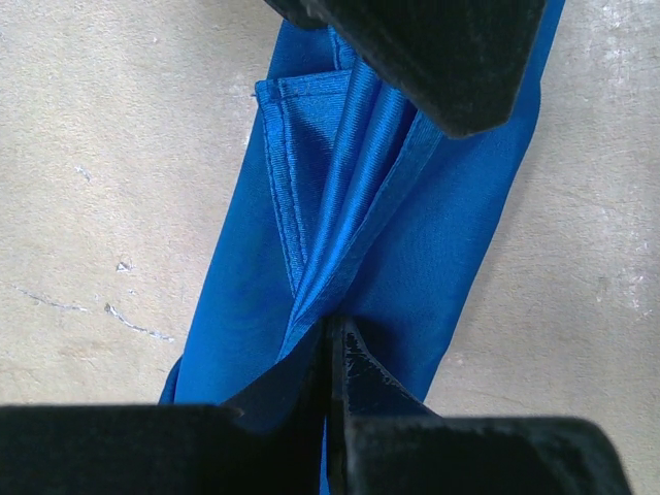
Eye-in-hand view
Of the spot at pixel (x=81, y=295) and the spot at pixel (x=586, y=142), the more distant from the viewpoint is the spot at pixel (x=81, y=295).
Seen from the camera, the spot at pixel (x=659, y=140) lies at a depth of 11.9 cm.
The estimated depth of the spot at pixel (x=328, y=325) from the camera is 13.9 cm.
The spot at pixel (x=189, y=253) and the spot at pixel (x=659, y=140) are 15.6 cm apart.
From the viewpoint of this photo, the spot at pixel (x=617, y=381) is 13.7 cm away.
